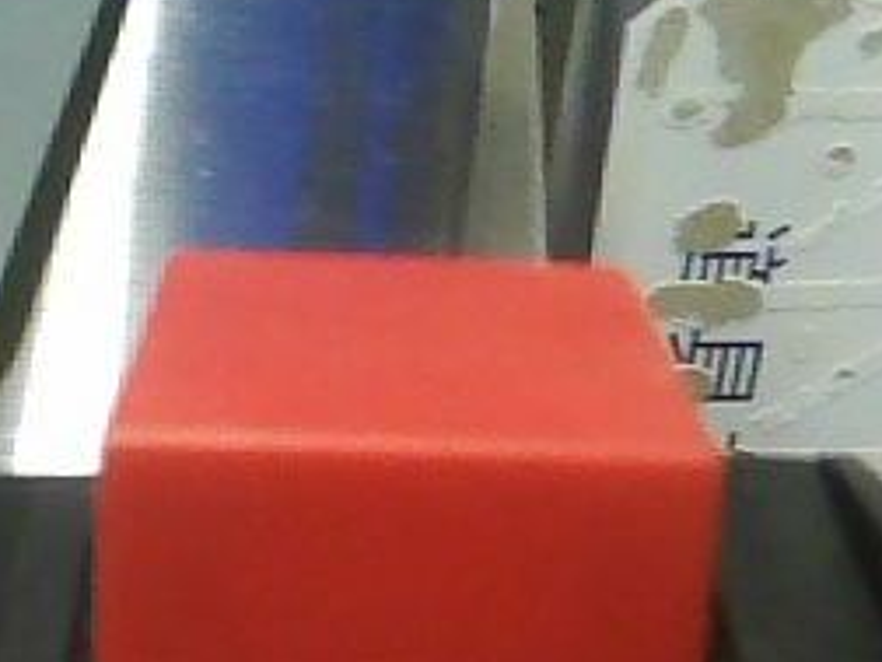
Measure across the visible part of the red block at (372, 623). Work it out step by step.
Actual span ~ 3.3 cm
Edges: (100, 615), (705, 633)
Span in the image = sqrt((705 - 100)**2 + (633 - 615)**2) = 605 px
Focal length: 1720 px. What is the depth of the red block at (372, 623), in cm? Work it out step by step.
Distance from the camera = focal length * actual span / span in the image = 1720 * 3.3 / 605 = 9.4 cm
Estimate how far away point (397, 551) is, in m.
0.094
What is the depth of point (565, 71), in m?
0.949
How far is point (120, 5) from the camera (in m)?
0.527
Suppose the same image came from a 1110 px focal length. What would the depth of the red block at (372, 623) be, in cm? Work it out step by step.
Distance from the camera = focal length * actual span / span in the image = 1110 * 3.3 / 605 = 6.1 cm
